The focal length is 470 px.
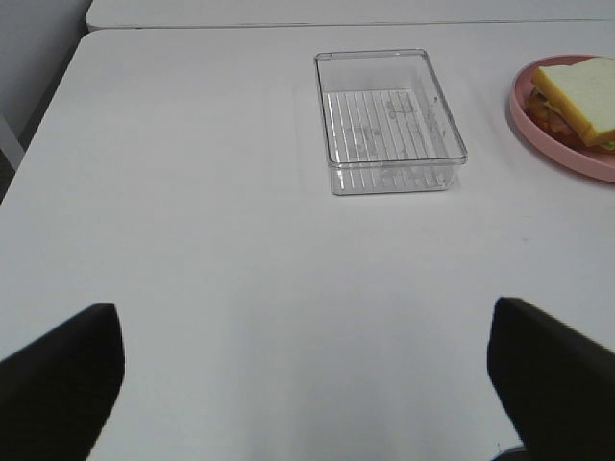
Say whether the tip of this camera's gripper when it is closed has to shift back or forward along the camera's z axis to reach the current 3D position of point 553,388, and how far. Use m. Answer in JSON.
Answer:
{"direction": "back", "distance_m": 0.026}

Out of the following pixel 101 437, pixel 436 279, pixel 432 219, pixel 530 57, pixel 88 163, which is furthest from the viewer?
pixel 530 57

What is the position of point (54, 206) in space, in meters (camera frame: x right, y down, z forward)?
(-0.246, -0.002, 0.468)

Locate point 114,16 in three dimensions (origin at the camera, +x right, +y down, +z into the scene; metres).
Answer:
(-0.282, -0.284, 0.706)

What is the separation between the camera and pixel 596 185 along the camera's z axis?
0.492 m

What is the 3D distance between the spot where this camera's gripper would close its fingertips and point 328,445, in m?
0.245

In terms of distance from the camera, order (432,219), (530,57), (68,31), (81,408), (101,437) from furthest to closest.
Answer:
(68,31) → (530,57) → (432,219) → (101,437) → (81,408)

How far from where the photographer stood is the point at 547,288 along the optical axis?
41.1cm

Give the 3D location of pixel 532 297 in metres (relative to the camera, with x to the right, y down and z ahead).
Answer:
(0.193, 0.075, 0.406)

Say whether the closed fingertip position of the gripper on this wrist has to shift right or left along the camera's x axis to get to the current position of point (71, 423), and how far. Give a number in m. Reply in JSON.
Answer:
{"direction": "left", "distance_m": 0.047}

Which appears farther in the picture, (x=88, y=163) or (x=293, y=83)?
(x=293, y=83)

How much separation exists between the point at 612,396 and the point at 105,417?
0.104 metres

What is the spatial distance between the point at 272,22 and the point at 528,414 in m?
0.683

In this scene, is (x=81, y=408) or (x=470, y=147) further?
(x=470, y=147)

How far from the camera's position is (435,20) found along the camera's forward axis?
705 mm

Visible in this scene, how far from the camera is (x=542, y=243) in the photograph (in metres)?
0.443

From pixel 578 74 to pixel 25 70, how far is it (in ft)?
2.156

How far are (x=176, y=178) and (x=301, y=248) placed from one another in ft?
0.519

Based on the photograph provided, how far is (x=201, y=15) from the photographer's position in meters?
0.712

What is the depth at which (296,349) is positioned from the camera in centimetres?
37.4

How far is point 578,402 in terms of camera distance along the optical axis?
8.7 centimetres

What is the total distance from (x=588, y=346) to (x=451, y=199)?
0.399 meters

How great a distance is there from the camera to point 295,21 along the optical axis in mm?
703

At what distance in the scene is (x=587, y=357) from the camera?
8.8 centimetres

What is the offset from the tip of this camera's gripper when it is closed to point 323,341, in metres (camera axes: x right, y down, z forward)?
(0.014, 0.074, 0.257)

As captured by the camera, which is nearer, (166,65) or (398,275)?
(398,275)

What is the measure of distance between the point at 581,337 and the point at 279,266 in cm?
33.8
